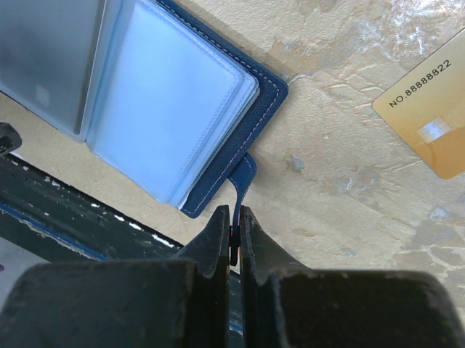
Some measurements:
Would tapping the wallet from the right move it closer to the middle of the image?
No
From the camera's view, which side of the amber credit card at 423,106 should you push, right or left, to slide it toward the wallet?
Right
